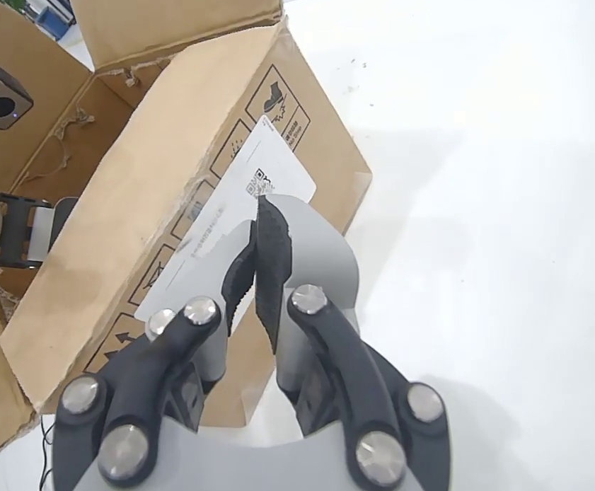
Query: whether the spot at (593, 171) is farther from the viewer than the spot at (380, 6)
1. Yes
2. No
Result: 2. No
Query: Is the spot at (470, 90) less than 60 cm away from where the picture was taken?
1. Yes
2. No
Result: 1. Yes
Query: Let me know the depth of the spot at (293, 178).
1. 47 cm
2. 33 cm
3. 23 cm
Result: 3. 23 cm
